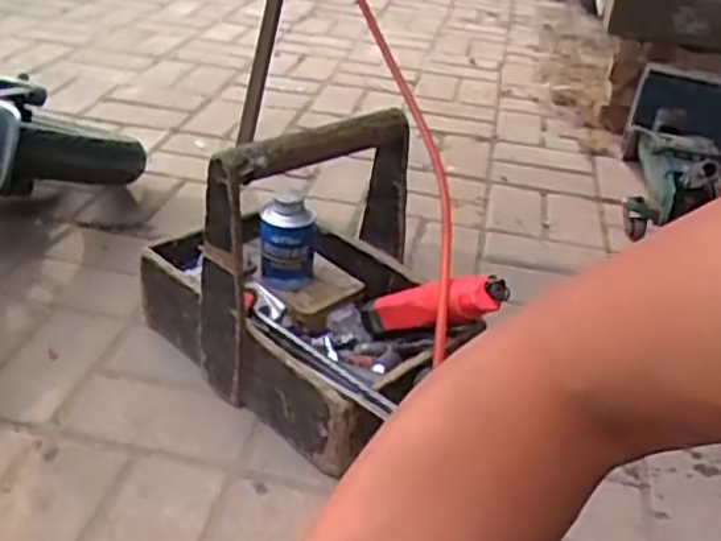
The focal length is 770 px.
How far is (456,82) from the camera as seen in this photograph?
5.677 feet

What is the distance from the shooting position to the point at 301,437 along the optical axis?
2.508 feet

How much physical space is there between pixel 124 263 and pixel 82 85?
2.419ft

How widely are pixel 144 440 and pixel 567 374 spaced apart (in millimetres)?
582

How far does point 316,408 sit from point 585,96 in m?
1.22

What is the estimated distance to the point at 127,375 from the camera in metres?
0.85

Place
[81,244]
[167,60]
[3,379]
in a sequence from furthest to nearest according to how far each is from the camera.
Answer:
[167,60] → [81,244] → [3,379]

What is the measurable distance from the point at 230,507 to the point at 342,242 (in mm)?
361

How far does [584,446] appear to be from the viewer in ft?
0.97

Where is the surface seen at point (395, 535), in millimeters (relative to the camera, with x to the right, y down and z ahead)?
(13, 95, 277)

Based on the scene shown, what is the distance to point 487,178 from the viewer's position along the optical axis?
135.4cm

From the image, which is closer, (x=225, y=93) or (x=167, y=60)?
(x=225, y=93)

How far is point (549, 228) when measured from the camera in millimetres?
1211

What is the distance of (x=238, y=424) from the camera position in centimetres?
79.7

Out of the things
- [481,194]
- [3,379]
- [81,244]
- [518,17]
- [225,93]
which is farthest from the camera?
[518,17]

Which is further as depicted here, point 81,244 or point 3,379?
point 81,244

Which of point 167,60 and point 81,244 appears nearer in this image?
point 81,244

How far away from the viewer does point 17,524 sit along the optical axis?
0.68 meters

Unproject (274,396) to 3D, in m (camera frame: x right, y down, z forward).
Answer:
(-0.087, 0.127, 0.774)

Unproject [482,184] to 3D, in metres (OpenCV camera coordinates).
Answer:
(0.210, -0.149, 1.328)

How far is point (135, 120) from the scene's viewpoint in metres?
1.43

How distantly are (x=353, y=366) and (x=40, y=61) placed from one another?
123.5 centimetres

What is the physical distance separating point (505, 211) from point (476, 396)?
0.99 meters
